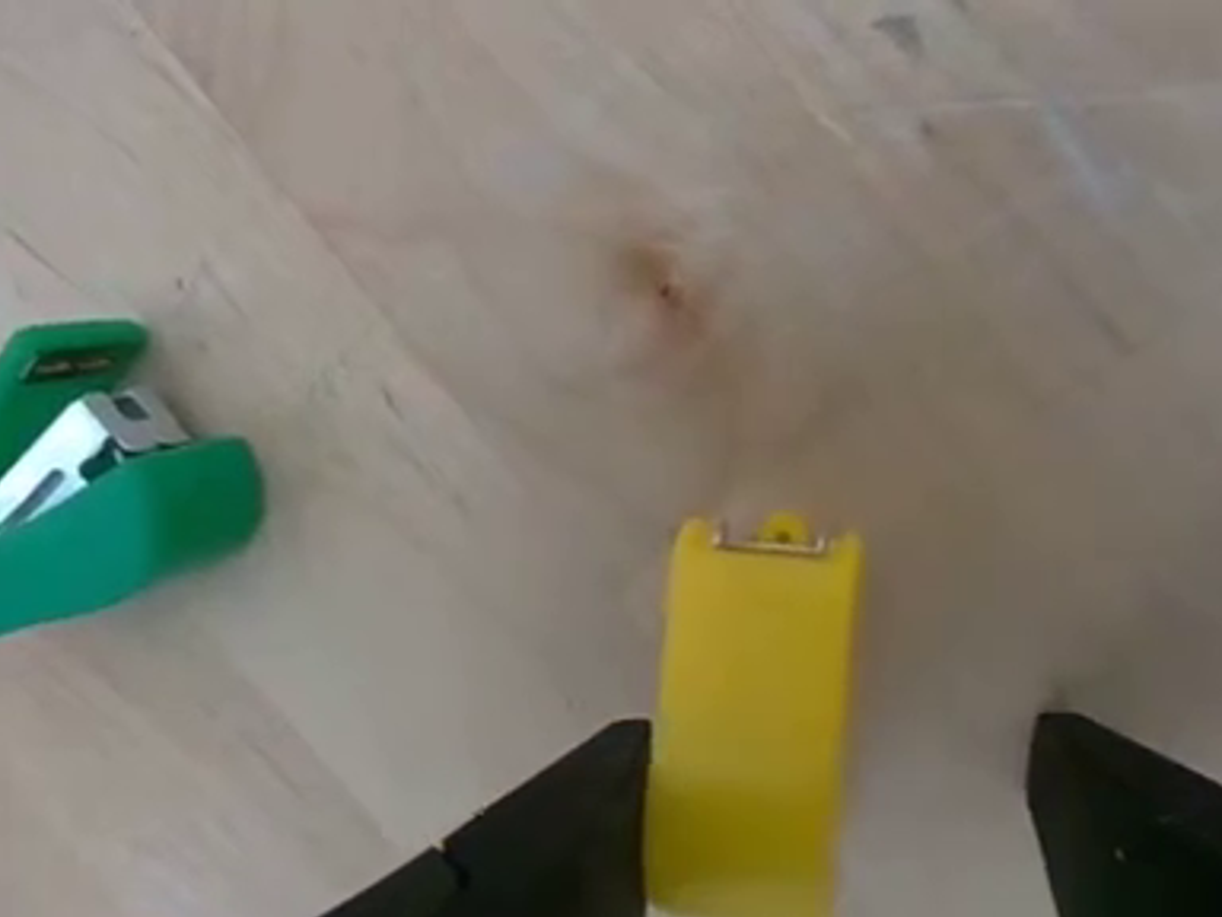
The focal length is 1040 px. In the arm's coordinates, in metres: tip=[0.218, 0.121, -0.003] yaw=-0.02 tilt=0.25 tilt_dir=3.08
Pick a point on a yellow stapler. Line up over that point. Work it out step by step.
Yellow stapler: pixel (755, 721)
Going straight down, the gripper lands at: (841, 756)
Error right in the picture ~ -0.004 m
Error up in the picture ~ 0.013 m
Picture right, in the arm's axes = (cos(yaw), sin(yaw)) = (cos(-0.02), sin(-0.02)) = (1.000, -0.020)
Picture up, in the arm's axes = (-sin(yaw), cos(yaw)) = (0.020, 1.000)
Move = error right * picture right + error up * picture up = -0.004 * (1.000, -0.020) + 0.013 * (0.020, 1.000) = (-0.004, 0.013) m
Goal = tip + move = (0.218, 0.121) + (-0.004, 0.013) = (0.214, 0.134) m
Length of the move = sqrt((-0.004)**2 + 0.013**2) = 0.014 m
Lined up before moving (within 0.02 m)? 0.014 < 0.02, so yes
